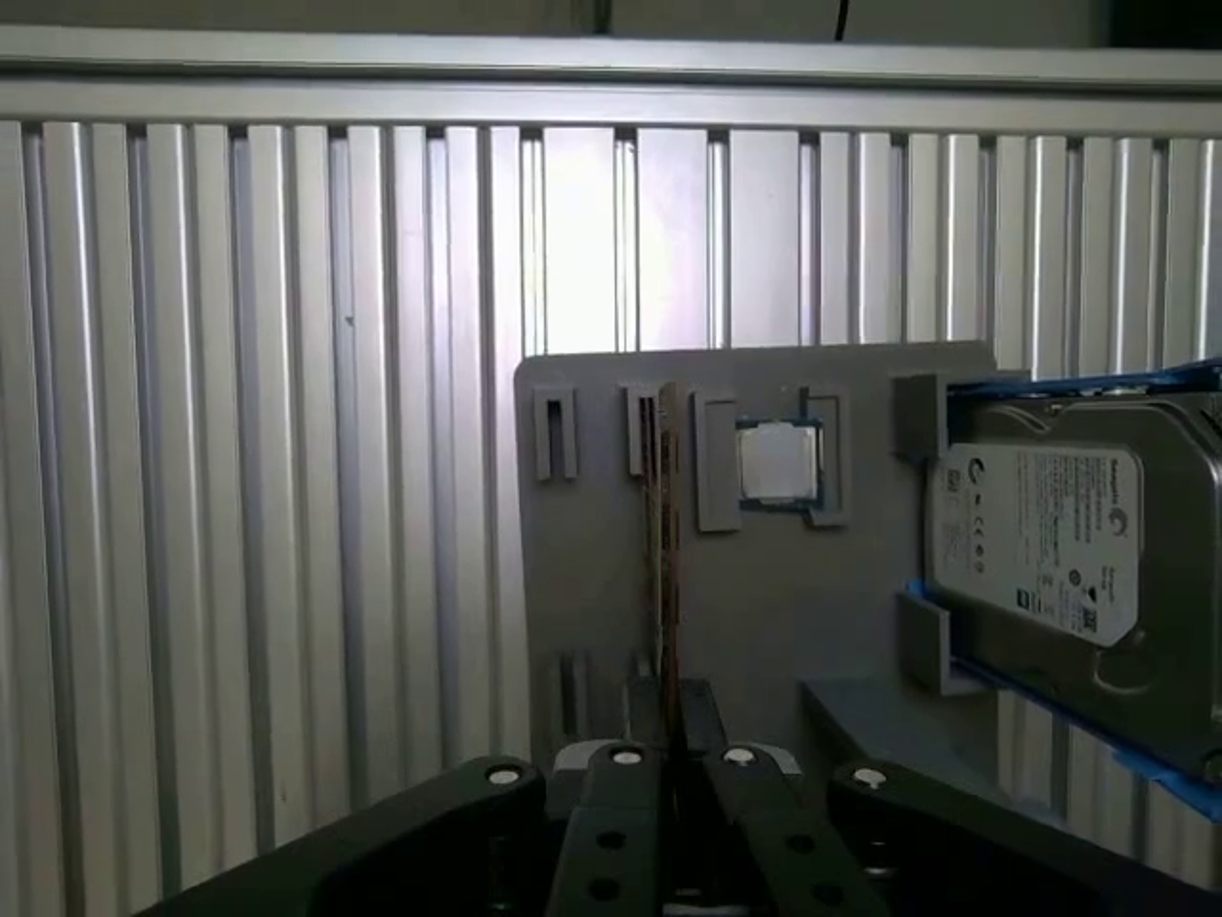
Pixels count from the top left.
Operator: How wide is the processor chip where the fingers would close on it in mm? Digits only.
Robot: 33
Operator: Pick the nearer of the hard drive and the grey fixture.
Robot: hard drive
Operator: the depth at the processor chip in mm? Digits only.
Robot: 308
